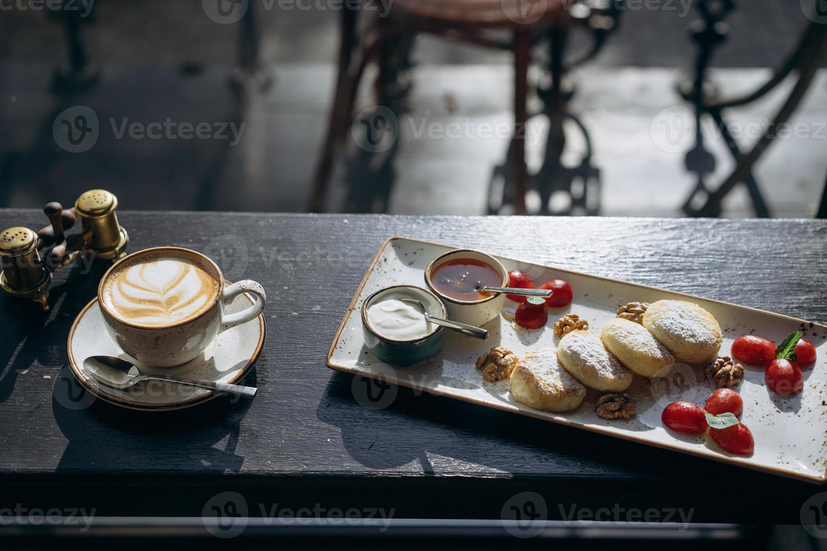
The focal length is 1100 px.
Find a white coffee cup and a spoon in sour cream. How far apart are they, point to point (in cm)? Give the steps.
White coffee cup: at (154, 297), depth ≈ 82.1 cm
Spoon in sour cream: at (450, 323), depth ≈ 83.5 cm
Offset across the image ≈ 22.2 cm
Depth offset = 83.5 - 82.1 = 1.4 cm
Total distance = √(offset across the image² + depth offset²) = √(22.2² + 1.4²) = 22.2 cm
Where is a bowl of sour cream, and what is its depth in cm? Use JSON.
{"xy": [402, 325], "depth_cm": 83.7}
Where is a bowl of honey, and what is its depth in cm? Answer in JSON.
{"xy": [467, 285], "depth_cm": 88.1}
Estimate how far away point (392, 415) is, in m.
0.83
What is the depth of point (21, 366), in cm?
85.7
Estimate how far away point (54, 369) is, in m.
0.86
